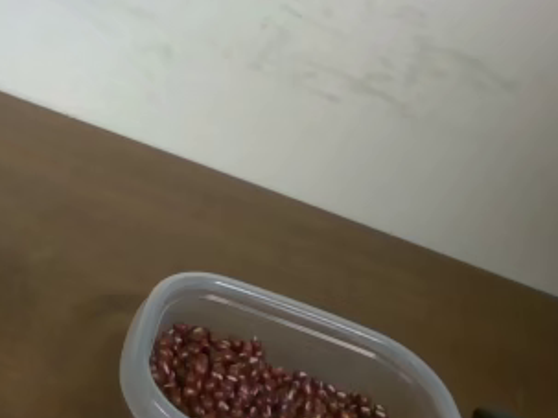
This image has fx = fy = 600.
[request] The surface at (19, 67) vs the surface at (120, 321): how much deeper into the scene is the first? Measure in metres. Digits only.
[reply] 0.212
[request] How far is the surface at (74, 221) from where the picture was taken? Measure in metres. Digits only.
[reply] 0.440
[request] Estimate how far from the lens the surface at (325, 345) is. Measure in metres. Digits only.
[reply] 0.330
